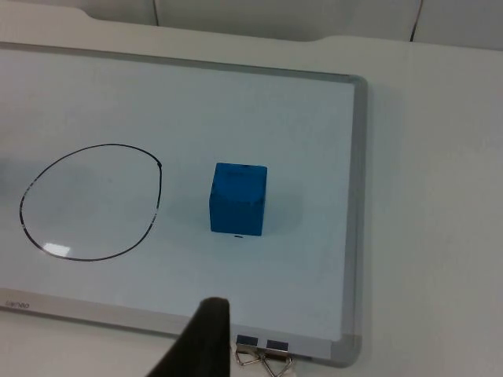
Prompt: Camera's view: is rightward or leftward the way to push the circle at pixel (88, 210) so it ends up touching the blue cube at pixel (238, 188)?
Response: rightward

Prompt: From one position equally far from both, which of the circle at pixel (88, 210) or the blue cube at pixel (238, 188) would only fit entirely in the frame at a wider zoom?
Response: the circle

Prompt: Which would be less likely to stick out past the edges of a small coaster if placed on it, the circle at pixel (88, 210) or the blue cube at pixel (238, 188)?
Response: the blue cube

